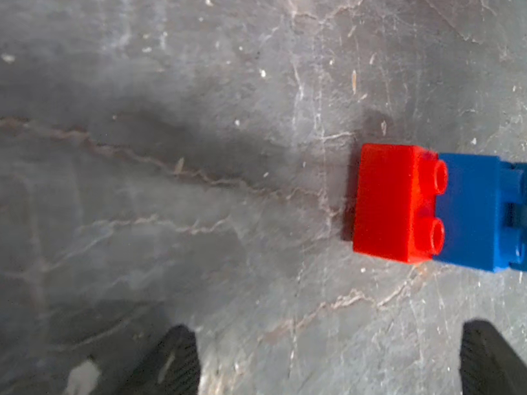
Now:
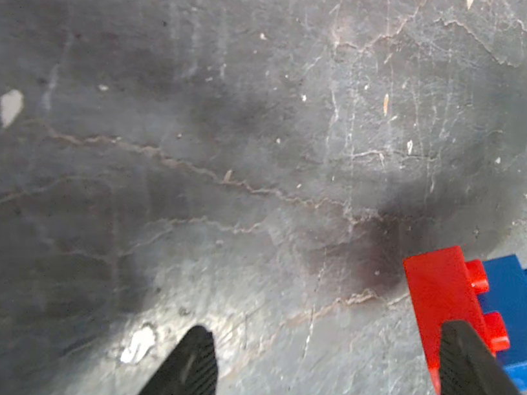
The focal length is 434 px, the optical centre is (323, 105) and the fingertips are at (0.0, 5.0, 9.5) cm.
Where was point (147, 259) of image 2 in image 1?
[83, 273]
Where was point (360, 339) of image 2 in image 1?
[351, 348]
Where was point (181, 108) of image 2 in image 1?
[113, 84]
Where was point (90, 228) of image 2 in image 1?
[1, 238]
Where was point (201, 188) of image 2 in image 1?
[147, 181]
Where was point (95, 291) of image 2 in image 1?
[12, 321]
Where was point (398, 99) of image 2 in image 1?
[367, 76]
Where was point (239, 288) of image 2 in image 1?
[204, 301]
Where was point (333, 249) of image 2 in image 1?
[311, 246]
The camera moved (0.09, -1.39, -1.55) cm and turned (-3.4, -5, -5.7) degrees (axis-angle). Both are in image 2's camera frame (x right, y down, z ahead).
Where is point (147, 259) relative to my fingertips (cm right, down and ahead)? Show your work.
In image 1: (83, 273)
Lens distortion: small
Corrected for the turn = (83, 273) rotated by (3.4, 5, 5.7) degrees = (121, 216)
Shift in y = 216 - 259 = -43 px
Pixels from centre = 216 - 105 = 111 px
Depth = (focal length * move down - pixels from centre * move ahead) / shift = (434 * (-1.39) - 111 * (-1.55)) / (-43) = (-603.26 - (-172.05)) / (-43) = -431.21 / (-43) = 10.0 cm
Right of the camera ≈ -4.1 cm
Down from the camera ≈ 3.3 cm
Offset = (right, down, depth) - fingertips = (-4.1, 3.3, 10.0) - (0.0, 5.0, 9.5) = (-4.1, -1.7, 0.5) cm
Between the fingers? maybe
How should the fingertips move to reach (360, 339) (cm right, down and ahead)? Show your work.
In image 1: (351, 348)
Lens distortion: small, but non-square pixels can throw off triangulation
Depth by eye ≈ 15.7 cm
Right of the camera ≈ 1.3 cm
Down from the camera ≈ 7.9 cm
Offset = (right, down, depth) - fingertips = (1.3, 7.9, 15.7) - (0.0, 5.0, 9.5) = (1.3, 2.9, 6.2) cm
Between the fingers? no
